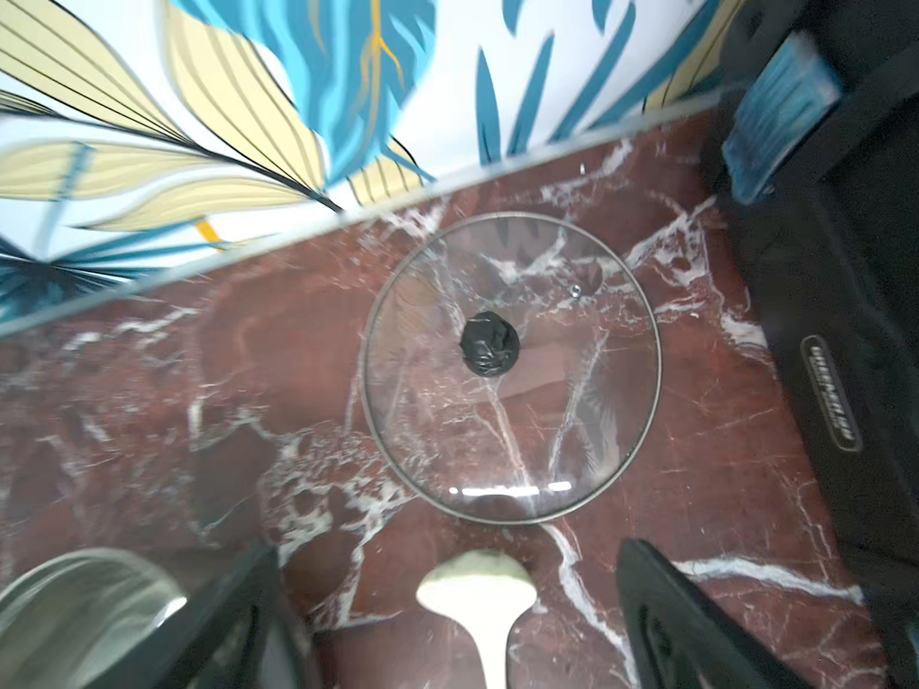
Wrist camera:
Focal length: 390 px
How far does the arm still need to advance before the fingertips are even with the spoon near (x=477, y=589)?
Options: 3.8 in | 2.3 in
3.8 in

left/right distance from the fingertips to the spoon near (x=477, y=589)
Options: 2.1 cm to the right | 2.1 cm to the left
2.1 cm to the right

